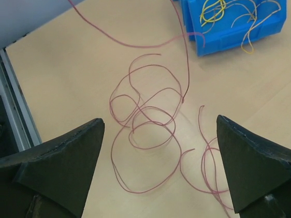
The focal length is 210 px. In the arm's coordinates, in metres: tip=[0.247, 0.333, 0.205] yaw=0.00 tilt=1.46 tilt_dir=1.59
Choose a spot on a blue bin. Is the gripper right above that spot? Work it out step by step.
Blue bin: at (233, 39)
Where the gripper would land: (183, 174)
Error right in the picture ~ 0.100 m
Error up in the picture ~ 0.200 m
Picture right, in the arm's axes = (cos(yaw), sin(yaw)) = (cos(0.00), sin(0.00)) = (1.000, 0.000)
Picture up, in the arm's axes = (-sin(yaw), cos(yaw)) = (0.000, 1.000)
Move = error right * picture right + error up * picture up = 0.100 * (1.000, 0.000) + 0.200 * (0.000, 1.000) = (0.100, 0.200) m
Goal = tip + move = (0.247, 0.333) + (0.100, 0.200) = (0.347, 0.533) m
Distance to move = sqrt(0.100**2 + 0.200**2) = 0.224 m
Lined up (within 0.02 m)? 0.224 >= 0.02, so no
